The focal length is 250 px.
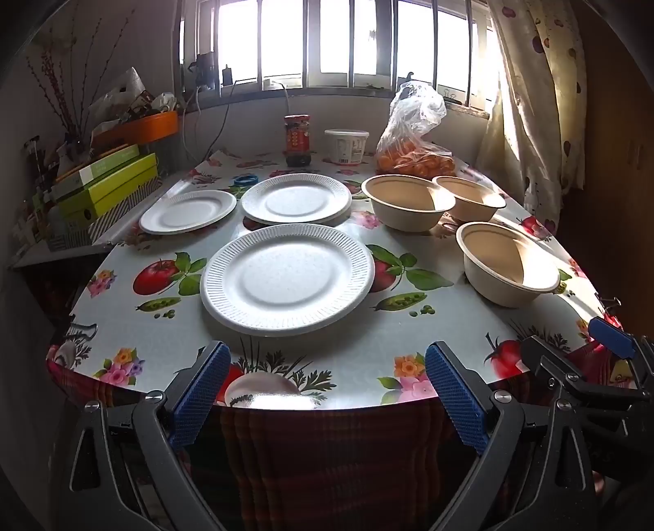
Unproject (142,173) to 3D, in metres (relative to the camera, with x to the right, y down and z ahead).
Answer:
(-0.473, -0.263, 0.487)

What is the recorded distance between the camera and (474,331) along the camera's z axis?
192 millimetres

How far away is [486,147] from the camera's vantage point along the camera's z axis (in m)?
0.66

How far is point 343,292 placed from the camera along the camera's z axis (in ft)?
0.73

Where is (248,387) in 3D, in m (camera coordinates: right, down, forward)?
(-0.054, 0.079, 0.158)

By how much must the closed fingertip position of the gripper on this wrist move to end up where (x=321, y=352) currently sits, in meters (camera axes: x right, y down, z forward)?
(-0.003, 0.024, 0.054)

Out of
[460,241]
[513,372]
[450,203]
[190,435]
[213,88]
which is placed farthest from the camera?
[213,88]

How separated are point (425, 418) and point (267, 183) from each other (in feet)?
1.40

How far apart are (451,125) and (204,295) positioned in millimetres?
888

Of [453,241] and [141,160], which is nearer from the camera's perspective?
[453,241]

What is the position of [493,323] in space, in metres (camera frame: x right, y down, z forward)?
(0.160, 0.047, 0.197)

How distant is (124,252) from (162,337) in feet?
0.72

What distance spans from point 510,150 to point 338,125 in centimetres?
56.3

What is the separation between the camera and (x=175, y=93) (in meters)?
0.56

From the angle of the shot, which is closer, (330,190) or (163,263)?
(163,263)

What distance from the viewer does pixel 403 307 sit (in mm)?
220

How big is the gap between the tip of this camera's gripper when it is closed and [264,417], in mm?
69

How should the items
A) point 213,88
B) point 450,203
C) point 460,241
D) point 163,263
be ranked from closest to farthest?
point 460,241
point 163,263
point 450,203
point 213,88

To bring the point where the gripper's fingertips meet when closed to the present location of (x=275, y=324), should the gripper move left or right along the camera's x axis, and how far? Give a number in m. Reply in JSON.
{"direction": "left", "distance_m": 0.038}

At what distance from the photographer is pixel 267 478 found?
0.437 ft

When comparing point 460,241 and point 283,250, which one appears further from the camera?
point 283,250

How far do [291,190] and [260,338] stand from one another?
29.8cm

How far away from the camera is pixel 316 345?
0.621 feet

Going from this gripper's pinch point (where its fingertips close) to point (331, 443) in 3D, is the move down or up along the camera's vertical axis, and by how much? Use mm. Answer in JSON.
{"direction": "down", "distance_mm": 75}

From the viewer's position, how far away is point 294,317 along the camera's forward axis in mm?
200

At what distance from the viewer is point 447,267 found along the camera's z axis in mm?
267

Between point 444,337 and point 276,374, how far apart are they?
138mm
